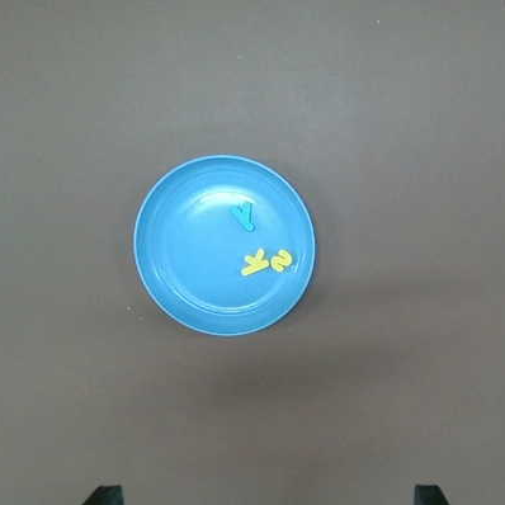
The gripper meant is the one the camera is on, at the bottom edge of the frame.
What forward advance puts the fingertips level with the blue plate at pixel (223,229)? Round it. 40 cm
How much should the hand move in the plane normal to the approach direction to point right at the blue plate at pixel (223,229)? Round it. 8 cm left, 12 cm up
